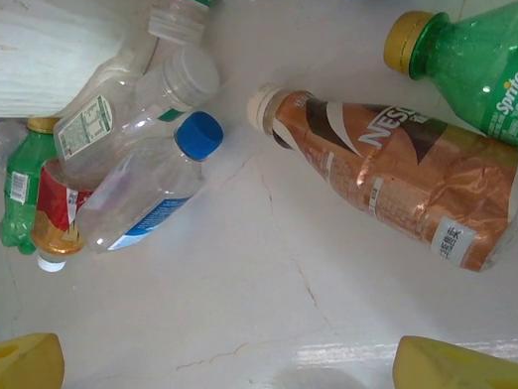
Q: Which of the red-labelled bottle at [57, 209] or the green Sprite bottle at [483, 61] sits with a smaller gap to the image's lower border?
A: The red-labelled bottle
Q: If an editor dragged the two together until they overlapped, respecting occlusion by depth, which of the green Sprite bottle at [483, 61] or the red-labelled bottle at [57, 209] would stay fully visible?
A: The green Sprite bottle
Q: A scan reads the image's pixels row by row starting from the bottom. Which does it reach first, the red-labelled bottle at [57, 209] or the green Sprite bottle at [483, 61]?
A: The red-labelled bottle
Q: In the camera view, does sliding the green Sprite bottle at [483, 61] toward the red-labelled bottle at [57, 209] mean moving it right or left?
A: Left
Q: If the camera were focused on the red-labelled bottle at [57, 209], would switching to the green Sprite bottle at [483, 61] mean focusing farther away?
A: No
